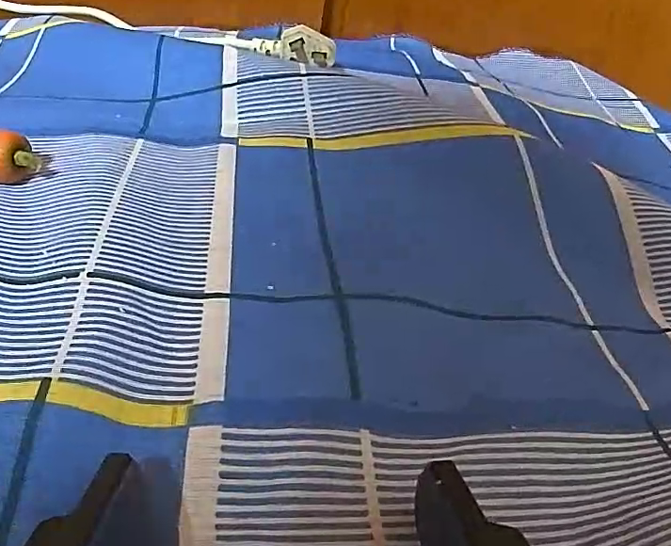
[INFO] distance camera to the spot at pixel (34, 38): 33 cm
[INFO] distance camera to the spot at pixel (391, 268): 20 cm
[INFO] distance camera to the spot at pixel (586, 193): 24 cm
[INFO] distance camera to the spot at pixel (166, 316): 16 cm
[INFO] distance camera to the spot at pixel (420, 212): 23 cm
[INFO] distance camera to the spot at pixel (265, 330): 16 cm
